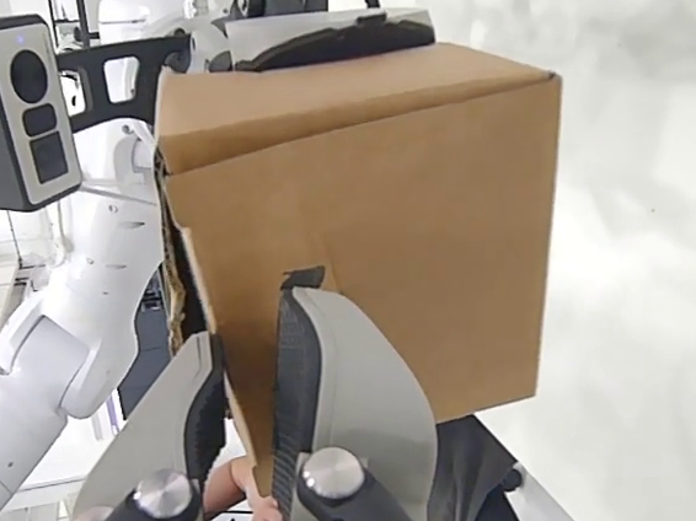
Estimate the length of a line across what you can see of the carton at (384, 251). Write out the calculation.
Physical size ~ 8.7 cm
Opposite edges: (194, 274), (549, 232)
Size in pixels = sqrt((549 - 194)**2 + (274 - 232)**2) = 357 px
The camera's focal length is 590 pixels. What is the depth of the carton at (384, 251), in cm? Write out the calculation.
Distance = focal length * physical size / size in pixels = 590 * 8.7 / 357 = 14.4 cm
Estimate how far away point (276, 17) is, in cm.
18.5
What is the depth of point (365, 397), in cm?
9.9
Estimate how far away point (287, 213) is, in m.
0.129
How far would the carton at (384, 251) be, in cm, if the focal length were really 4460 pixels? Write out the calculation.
Distance = focal length * physical size / size in pixels = 4460 * 8.7 / 357 = 108.7 cm
